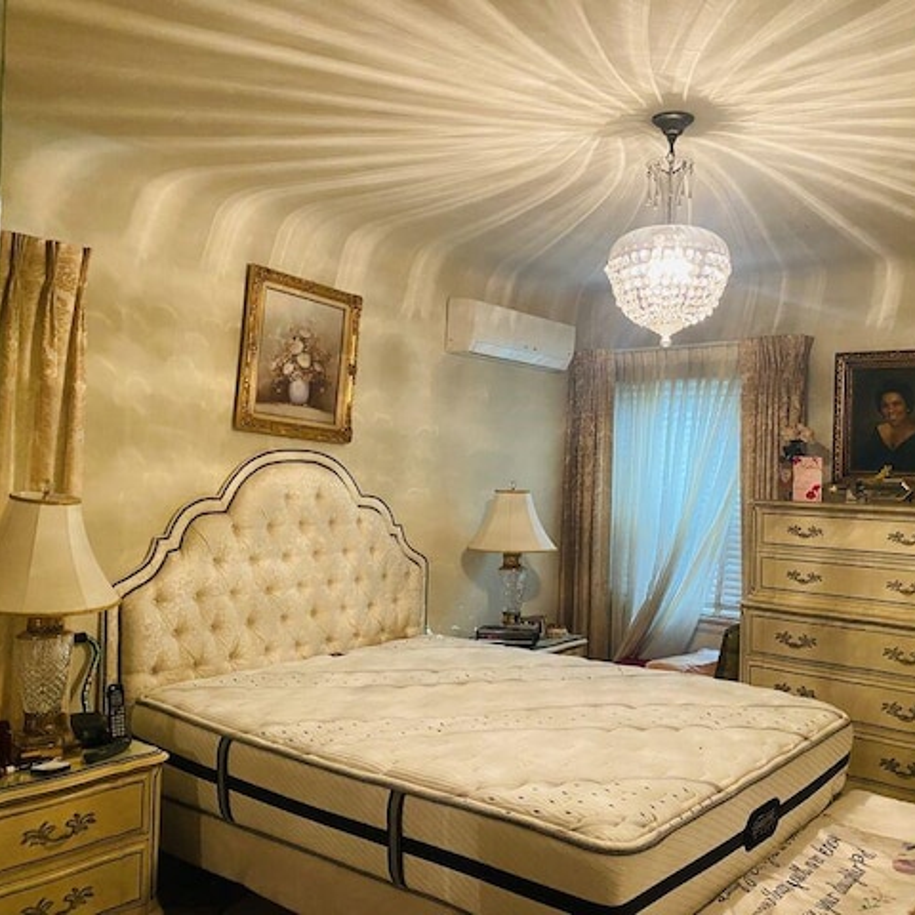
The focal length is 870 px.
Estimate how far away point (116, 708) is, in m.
2.825
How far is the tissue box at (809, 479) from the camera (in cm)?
456.2
